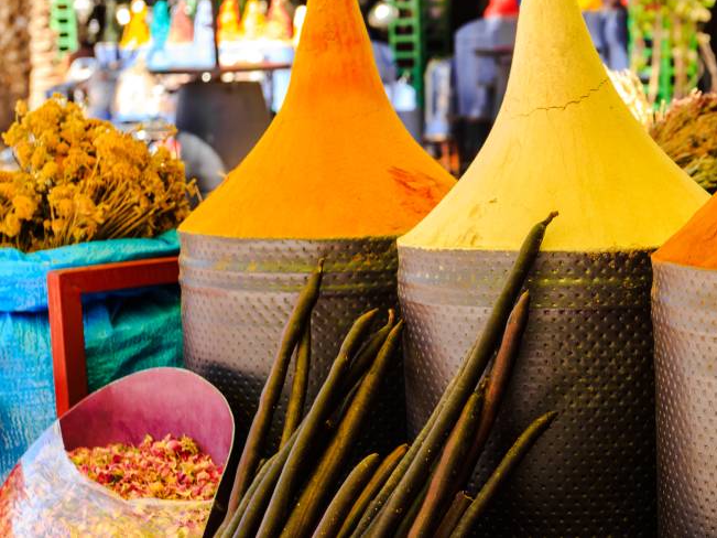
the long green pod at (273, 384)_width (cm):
2
